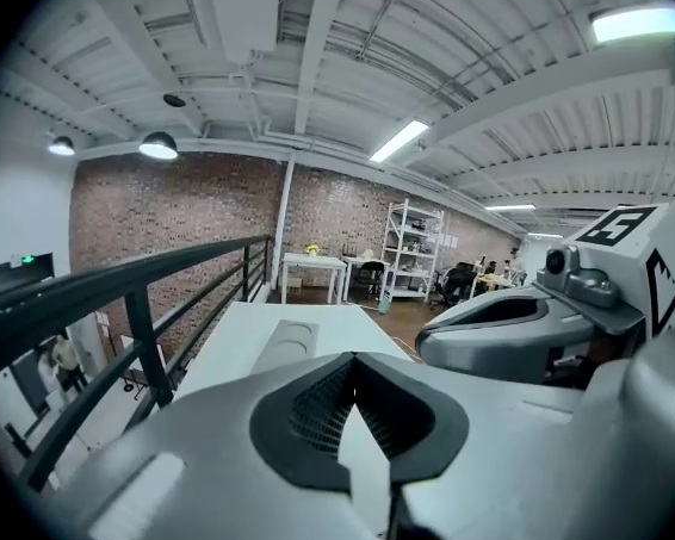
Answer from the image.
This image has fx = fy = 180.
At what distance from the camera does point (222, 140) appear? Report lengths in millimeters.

2511 millimeters

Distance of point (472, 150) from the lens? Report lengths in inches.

89.5 inches

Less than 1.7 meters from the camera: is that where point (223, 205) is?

nope

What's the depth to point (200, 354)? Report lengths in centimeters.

39.6 centimeters

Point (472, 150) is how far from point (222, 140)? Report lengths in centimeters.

440.5 centimeters

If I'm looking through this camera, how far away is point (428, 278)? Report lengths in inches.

143.6 inches

